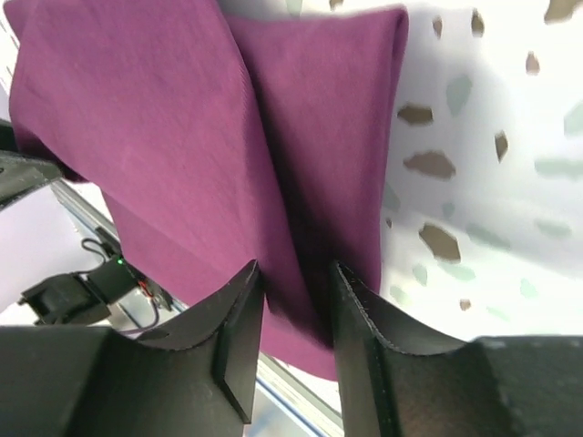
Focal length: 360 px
(1) What distance is the purple cloth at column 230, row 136 from the robot's fingertips? A rough figure will do.
Solution: 6 centimeters
